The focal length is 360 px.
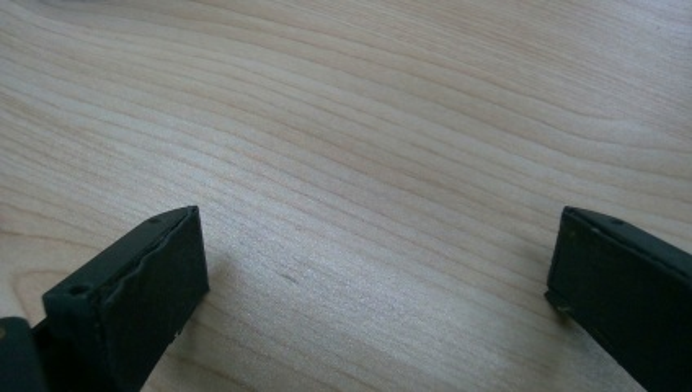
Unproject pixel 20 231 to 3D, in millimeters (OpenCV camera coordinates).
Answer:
(-93, 10, 100)

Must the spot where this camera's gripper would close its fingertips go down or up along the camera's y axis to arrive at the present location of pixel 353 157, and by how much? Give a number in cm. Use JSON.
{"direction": "up", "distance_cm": 2.1}

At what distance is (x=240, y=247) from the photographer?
9.8 centimetres

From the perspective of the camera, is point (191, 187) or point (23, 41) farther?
point (23, 41)

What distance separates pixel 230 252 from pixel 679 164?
0.139 metres

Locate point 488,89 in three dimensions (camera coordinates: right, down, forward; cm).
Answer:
(5.1, -3.8, 12.4)

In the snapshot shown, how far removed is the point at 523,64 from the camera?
0.129 metres

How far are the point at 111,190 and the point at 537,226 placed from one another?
4.96 inches

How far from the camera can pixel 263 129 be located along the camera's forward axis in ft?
0.380

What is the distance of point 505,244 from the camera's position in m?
0.098

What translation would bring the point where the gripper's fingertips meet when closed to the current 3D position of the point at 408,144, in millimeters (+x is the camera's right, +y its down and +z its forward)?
(12, -25, 1)

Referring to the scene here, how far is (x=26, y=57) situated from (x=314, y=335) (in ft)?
0.483

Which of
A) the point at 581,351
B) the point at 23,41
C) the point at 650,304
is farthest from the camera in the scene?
the point at 23,41

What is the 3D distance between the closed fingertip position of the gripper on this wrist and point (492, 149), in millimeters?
45

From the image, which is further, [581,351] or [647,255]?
[581,351]

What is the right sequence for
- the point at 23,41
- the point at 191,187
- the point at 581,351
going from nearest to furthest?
the point at 581,351
the point at 191,187
the point at 23,41

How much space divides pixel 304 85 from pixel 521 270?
0.296 ft

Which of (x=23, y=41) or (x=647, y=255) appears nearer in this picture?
(x=647, y=255)

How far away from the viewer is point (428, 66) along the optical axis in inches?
5.08

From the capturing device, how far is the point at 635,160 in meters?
0.110

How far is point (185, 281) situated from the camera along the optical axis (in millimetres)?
75

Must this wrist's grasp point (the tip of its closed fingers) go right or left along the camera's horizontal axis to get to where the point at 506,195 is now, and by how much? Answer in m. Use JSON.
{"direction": "right", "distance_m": 0.039}

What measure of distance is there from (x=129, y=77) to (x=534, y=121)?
14.2cm

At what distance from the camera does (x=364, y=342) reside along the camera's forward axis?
87mm

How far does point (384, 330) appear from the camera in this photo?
0.088 m

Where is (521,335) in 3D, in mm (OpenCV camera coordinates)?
(44, 35, 88)

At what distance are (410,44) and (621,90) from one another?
76 millimetres
